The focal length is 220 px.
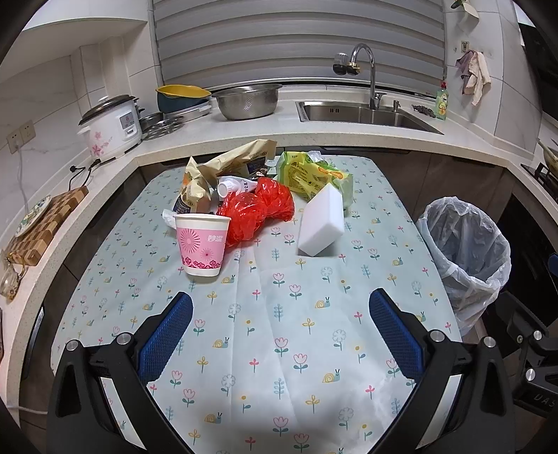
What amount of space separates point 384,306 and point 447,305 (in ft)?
0.801

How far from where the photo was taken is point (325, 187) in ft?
1.128

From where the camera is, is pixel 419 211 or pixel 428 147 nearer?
pixel 428 147

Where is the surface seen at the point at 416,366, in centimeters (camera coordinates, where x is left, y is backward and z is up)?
(-5.1, -5.6, -5.2)

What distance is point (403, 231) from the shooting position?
34.4cm

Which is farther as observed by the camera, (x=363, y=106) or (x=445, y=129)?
(x=363, y=106)

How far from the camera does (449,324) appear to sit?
0.205 meters

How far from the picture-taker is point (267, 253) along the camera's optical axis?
13.26 inches

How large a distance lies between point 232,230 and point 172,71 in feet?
3.802

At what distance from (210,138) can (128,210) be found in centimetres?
32.1

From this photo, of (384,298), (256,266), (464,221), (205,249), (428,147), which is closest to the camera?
(384,298)

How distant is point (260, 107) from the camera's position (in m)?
0.697

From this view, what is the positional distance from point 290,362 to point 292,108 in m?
0.896

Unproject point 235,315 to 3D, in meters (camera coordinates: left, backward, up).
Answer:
(0.057, -0.261, -0.114)

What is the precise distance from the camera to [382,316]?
0.308 ft

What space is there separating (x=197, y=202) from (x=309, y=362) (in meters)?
0.275

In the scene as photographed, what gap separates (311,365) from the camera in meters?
0.204

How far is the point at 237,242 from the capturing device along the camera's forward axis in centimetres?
35.9

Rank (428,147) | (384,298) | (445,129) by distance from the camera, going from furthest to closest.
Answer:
1. (445,129)
2. (428,147)
3. (384,298)

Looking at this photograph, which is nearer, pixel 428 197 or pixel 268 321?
pixel 268 321

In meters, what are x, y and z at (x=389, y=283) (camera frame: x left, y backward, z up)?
(-0.156, -0.272, -0.079)

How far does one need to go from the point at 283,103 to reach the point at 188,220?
87.8 centimetres

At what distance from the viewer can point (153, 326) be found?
75 mm
